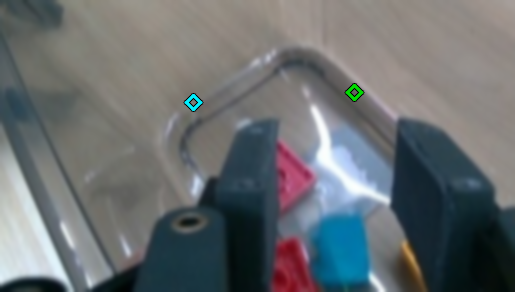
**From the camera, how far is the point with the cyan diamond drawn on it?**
Maybe 28 cm.

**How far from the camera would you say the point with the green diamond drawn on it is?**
26 cm or so.

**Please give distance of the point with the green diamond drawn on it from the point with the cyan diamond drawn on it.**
roughly 10 cm

